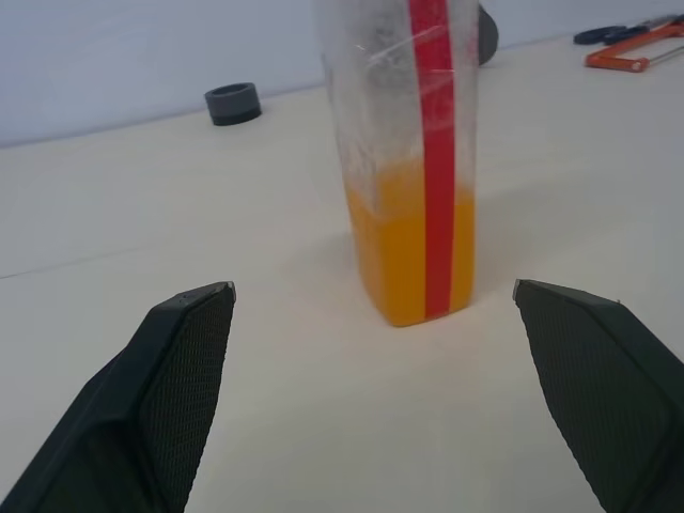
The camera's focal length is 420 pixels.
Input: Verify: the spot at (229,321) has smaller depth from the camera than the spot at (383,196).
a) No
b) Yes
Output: b
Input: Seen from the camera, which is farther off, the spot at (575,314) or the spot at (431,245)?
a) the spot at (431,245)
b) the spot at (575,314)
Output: a
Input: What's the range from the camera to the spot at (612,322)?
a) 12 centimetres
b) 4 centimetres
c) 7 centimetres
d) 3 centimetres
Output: c
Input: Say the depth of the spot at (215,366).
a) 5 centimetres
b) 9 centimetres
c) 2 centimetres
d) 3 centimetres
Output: b
